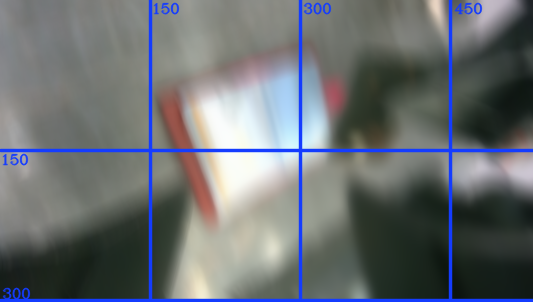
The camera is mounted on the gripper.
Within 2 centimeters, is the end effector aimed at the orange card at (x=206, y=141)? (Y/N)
N
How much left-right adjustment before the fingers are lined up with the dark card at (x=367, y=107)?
right: 7.2 centimeters
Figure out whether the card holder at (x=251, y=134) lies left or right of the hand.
left
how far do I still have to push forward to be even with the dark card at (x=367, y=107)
~6.8 centimeters
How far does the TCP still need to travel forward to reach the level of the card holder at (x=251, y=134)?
~7.2 centimeters
